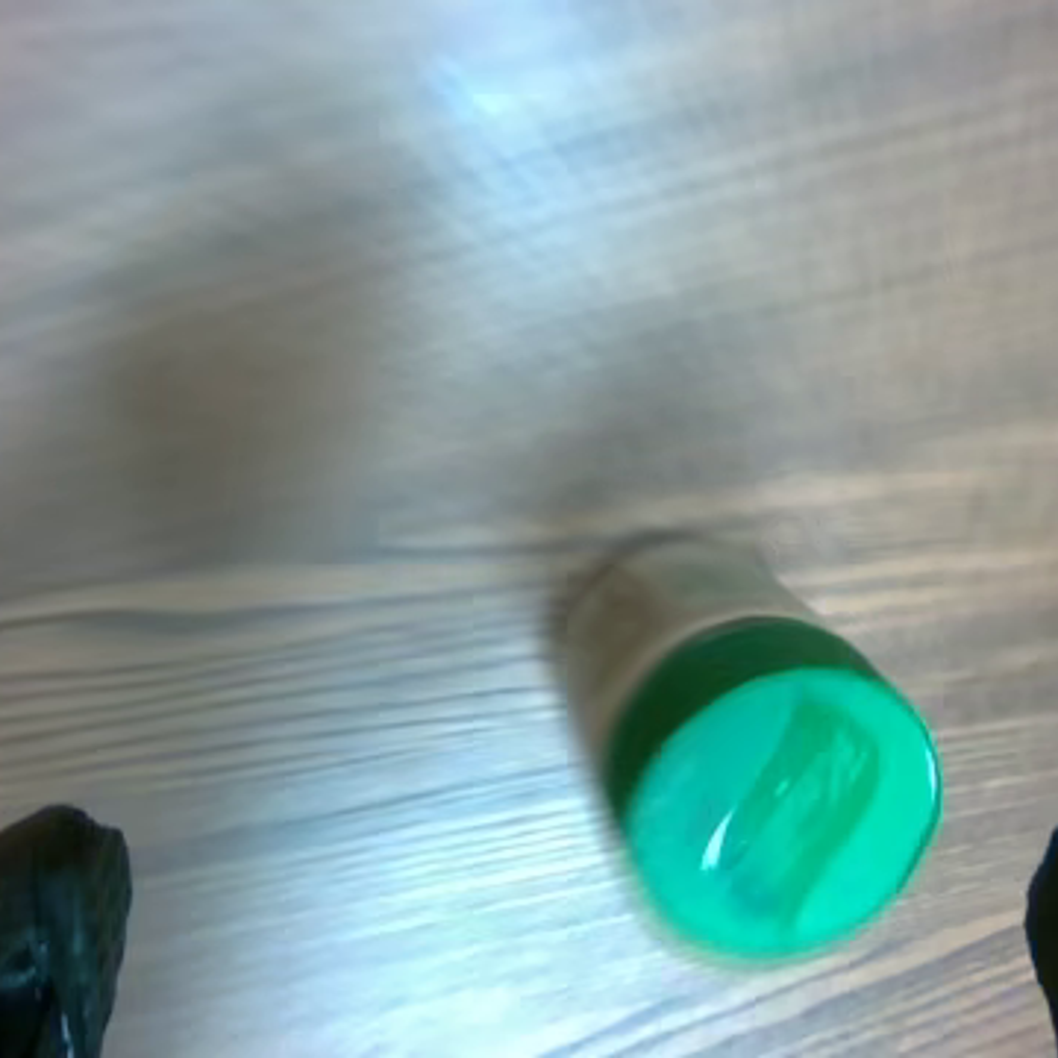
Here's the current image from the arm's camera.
the green-lidded jar at (765, 759) measured width ... 5.8 cm.
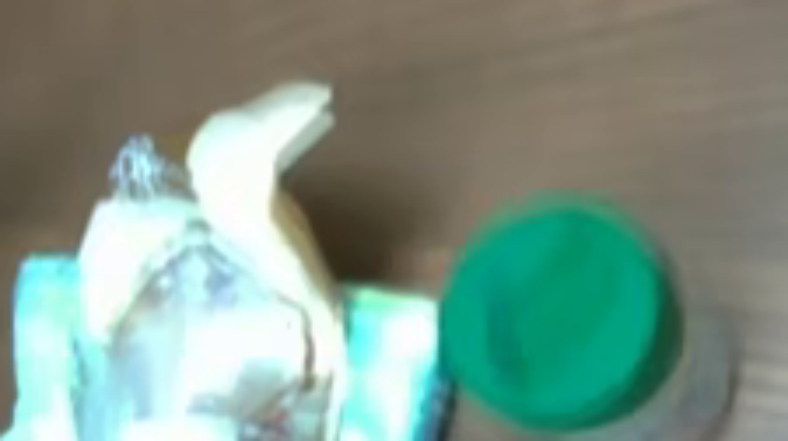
the round green lid at (562, 316) measured width ... 6.7 cm.
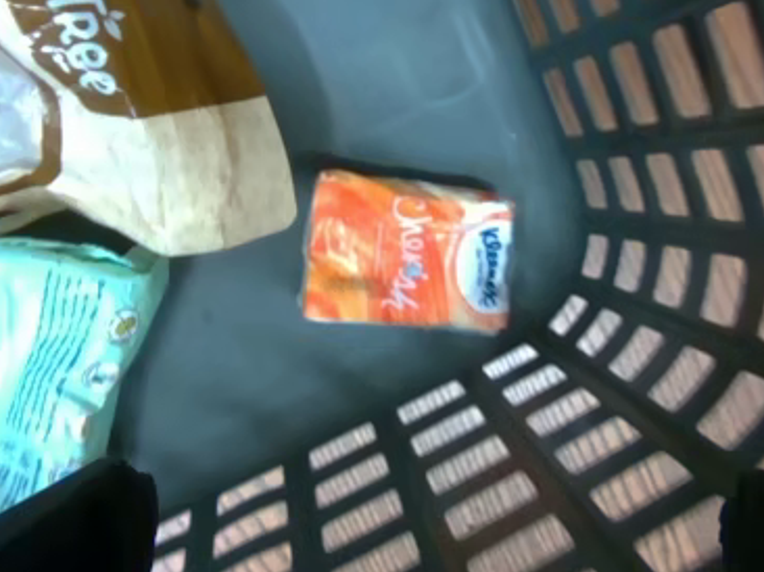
the orange packet at (412, 236) measured width ... 5.0 cm.
